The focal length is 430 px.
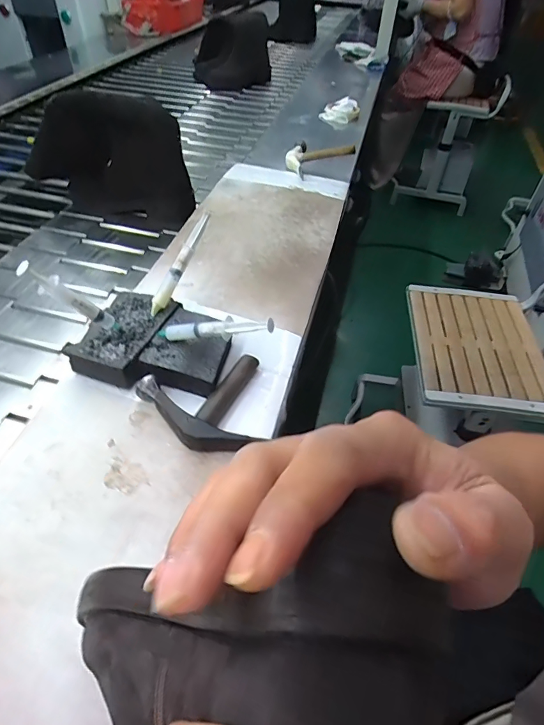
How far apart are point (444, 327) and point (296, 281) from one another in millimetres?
511

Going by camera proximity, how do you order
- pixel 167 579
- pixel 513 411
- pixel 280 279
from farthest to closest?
1. pixel 513 411
2. pixel 280 279
3. pixel 167 579

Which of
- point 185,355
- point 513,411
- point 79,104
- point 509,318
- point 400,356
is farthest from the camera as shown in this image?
point 400,356

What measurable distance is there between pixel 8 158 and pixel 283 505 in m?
1.209

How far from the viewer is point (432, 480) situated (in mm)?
160

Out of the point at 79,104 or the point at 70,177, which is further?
the point at 70,177

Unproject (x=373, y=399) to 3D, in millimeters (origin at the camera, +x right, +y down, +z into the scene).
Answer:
(324, 119, 1360)

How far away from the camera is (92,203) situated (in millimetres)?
906

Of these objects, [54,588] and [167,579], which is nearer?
[167,579]

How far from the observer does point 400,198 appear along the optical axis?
2.245m

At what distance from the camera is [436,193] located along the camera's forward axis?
2249 millimetres

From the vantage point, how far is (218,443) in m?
0.421

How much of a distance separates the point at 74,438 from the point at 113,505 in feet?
0.292

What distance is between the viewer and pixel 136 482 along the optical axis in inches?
16.00

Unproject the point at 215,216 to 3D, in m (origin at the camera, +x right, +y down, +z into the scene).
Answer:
(-0.095, -0.244, 0.715)

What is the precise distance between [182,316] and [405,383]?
0.821m

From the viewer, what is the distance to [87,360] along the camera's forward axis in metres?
0.462

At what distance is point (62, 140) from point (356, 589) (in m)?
0.945

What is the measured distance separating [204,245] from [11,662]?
54.0cm

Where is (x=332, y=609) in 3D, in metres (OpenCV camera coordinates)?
(0.017, 0.071, 0.122)

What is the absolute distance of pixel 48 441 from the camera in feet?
1.405

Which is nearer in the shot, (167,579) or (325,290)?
(167,579)

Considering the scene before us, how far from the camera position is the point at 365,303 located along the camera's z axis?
1.707 metres
